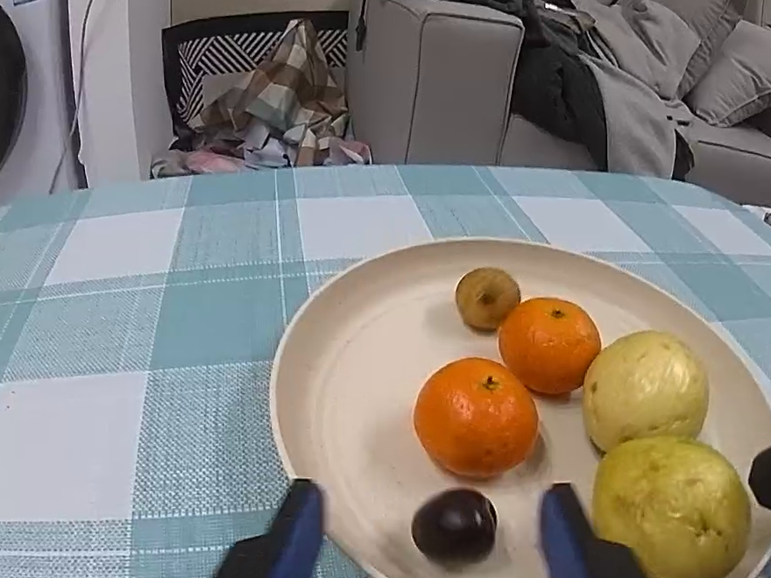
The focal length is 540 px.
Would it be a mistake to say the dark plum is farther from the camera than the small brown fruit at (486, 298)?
yes
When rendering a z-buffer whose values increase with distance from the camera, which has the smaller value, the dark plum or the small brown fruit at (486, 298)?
the dark plum
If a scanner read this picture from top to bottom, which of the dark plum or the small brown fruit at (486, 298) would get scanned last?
the dark plum
